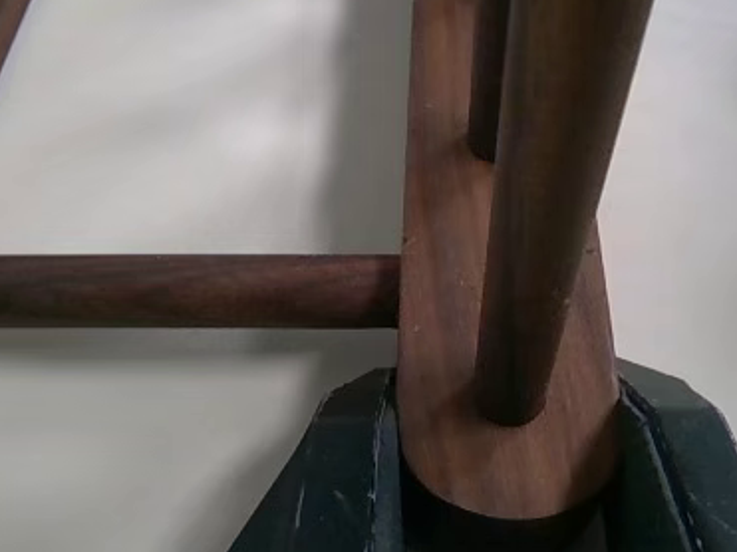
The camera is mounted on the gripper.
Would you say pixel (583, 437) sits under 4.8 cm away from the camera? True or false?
False
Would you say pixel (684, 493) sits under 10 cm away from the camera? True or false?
True
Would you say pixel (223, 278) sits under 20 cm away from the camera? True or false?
True
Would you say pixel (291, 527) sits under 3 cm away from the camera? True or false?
False
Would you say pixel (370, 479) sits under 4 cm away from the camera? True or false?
False
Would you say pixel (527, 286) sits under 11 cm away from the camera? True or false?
True
